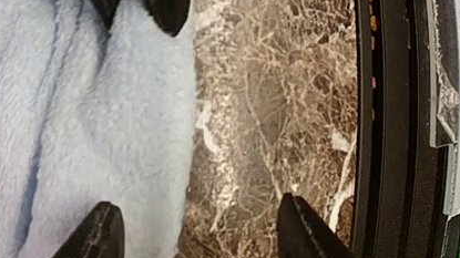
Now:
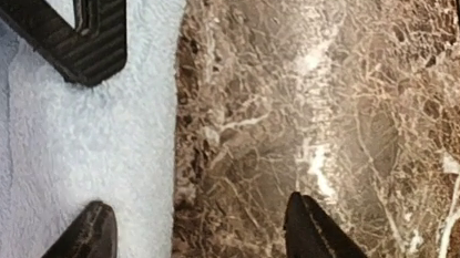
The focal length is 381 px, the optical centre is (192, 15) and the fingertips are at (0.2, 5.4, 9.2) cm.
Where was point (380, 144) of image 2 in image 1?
[268, 109]
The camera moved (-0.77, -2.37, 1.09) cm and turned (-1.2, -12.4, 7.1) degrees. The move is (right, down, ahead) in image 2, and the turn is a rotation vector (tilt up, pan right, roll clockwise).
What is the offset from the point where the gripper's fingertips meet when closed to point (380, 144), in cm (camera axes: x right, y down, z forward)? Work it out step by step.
Match in image 1: (268, 109)
Lens distortion: too large to triangulate
Depth by eye ≈ 14.6 cm
Right of the camera ≈ 8.2 cm
Down from the camera ≈ 5.6 cm
Offset = (right, down, depth) - fingertips = (8.2, 5.6, 14.6) - (0.2, 5.4, 9.2) = (8.0, 0.2, 5.4) cm
Between the fingers? no
